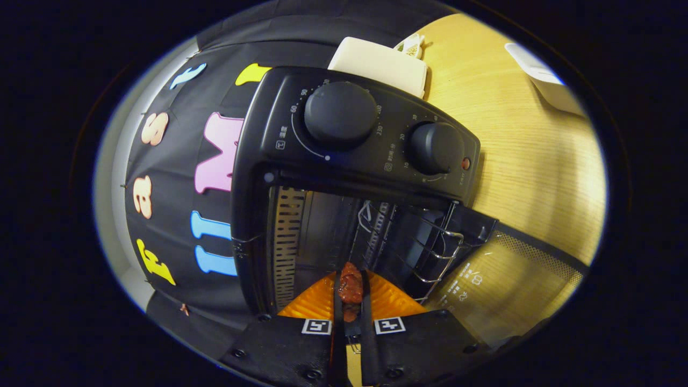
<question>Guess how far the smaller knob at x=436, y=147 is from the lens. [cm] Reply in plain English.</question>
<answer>The estimated depth of the smaller knob at x=436, y=147 from the camera is 8.3 cm.</answer>
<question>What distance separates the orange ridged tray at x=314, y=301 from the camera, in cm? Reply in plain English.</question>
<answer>The depth of the orange ridged tray at x=314, y=301 is 8.6 cm.</answer>
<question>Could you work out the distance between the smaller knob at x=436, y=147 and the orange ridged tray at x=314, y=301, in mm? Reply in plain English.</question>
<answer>Measured point to point, the smaller knob at x=436, y=147 and the orange ridged tray at x=314, y=301 are 121 mm apart.</answer>
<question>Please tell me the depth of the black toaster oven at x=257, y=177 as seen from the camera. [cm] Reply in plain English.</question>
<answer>In this image, the depth of the black toaster oven at x=257, y=177 is roughly 7.8 cm.</answer>
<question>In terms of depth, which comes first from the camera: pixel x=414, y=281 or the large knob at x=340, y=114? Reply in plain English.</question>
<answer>When pixel x=414, y=281 and the large knob at x=340, y=114 are compared by distance to the camera, the closer is the large knob at x=340, y=114.</answer>
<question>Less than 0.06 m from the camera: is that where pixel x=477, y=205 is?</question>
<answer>no</answer>
